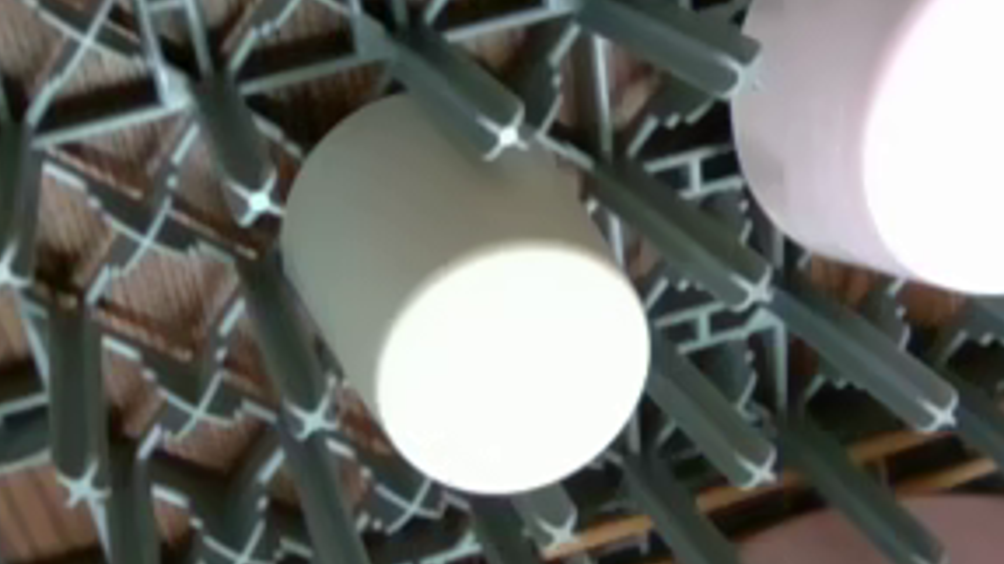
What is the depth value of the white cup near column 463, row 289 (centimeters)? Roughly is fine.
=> Close to 22 cm.
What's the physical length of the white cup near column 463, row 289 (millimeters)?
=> That's around 95 mm.
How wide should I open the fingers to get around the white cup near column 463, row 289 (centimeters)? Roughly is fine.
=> About 6 cm across.
